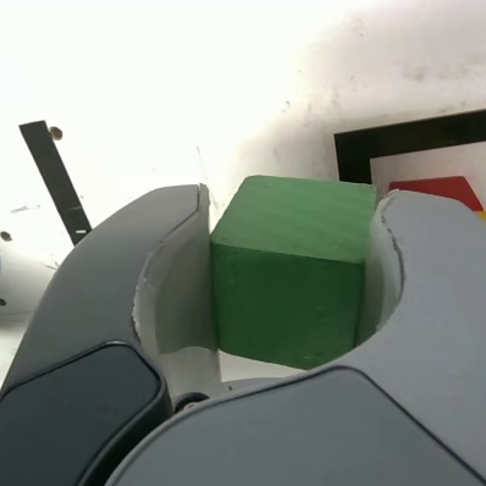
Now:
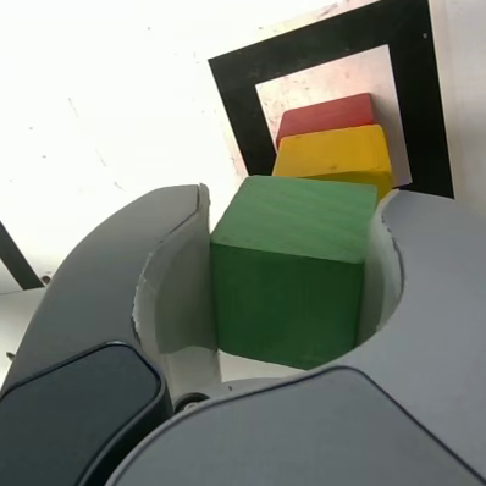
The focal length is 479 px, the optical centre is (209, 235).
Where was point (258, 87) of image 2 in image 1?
[371, 160]
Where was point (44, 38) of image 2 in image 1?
[188, 97]
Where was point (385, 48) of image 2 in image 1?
[485, 143]
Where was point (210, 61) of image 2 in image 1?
[336, 135]
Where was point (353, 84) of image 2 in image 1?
[452, 168]
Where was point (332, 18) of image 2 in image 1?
[447, 116]
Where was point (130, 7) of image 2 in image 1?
[275, 84]
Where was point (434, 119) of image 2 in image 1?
out of view
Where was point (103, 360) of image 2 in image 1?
on the gripper
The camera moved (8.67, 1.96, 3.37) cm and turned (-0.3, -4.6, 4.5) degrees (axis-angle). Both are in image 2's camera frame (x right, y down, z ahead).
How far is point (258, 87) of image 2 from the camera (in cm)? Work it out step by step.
Match in image 1: (371, 160)
Lens distortion: small
Corrected for the turn = (371, 160) rotated by (0.3, 4.6, -4.5) degrees = (408, 141)
Parallax in x = 408 − 258 = 150 px
Pixels from centre = 408 − 209 = 199 px
Depth = (focal length × move right − pixels from centre × move ahead) / parallax = (479 × 8.67 − 199 × 3.37) / 150 = (4152.93 − 670.63) / 150 = 3482.3 / 150 = 23.2 cm
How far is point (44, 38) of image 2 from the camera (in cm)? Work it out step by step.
Match in image 1: (188, 97)
Lens distortion: small
Corrected for the turn = (188, 97) rotated by (0.3, 4.6, -4.5) degrees = (216, 95)
Parallax in x = 216 − 44 = 172 px
Pixels from centre = 216 − 209 = 7 px
Depth = (focal length × move right − pixels from centre × move ahead) / parallax = (479 × 8.67 − 7 × 3.37) / 172 = (4152.93 − 23.59) / 172 = 4129.34 / 172 = 24.0 cm
